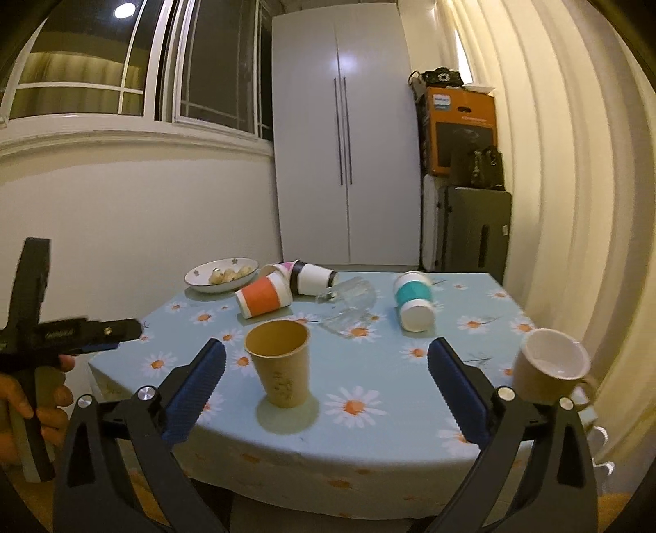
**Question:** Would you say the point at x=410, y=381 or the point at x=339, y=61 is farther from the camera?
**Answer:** the point at x=339, y=61

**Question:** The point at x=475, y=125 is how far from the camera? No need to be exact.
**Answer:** 1064 mm

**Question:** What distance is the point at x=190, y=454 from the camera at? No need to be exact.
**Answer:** 268 mm

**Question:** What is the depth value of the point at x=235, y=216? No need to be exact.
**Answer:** 1306 mm

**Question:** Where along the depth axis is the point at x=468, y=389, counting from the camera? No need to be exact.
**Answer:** 71 mm

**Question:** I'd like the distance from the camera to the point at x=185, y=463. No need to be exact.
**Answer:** 287 mm

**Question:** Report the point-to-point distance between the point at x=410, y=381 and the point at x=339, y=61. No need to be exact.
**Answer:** 1928 mm

